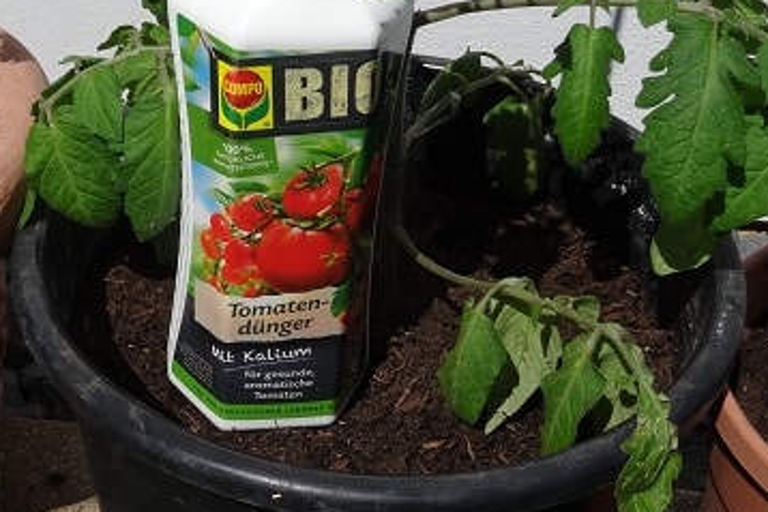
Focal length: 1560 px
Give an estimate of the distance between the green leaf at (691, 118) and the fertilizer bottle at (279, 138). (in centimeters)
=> They're about 16.1 centimeters apart.
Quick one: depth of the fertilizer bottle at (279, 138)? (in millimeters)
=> About 625 millimeters.
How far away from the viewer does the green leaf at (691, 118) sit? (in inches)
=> Somewhere near 23.8 inches.
